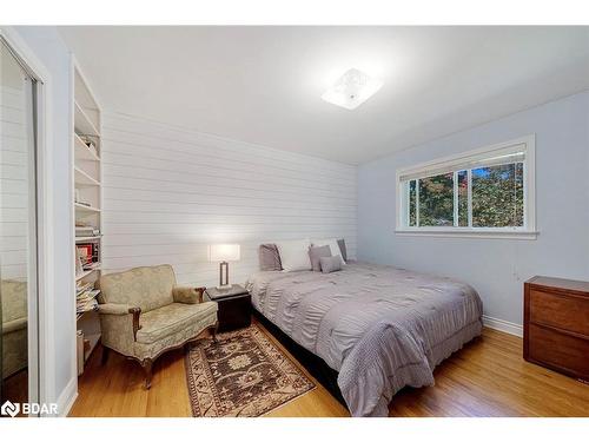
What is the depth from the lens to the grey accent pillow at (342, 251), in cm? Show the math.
Edges: (339, 238), (346, 262)
True size parallel to the image plane ≈ 41.0 cm
Size in pixels = √((346 − 339)² + (262 − 238)²) = 25 px
Focal length ≈ 220 px
Distance from the camera = focal length × true size ÷ size in pixels = 220 × 41.0 ÷ 25 = 360.8 cm
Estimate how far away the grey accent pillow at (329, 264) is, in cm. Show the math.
Edges: (319, 264), (342, 264)
True size parallel to the image plane ≈ 30.0 cm
Size in pixels = 342 − 319 = 23 px
Distance from the camera = focal length × true size ÷ size in pixels = 220 × 30.0 ÷ 23 = 287.0 cm
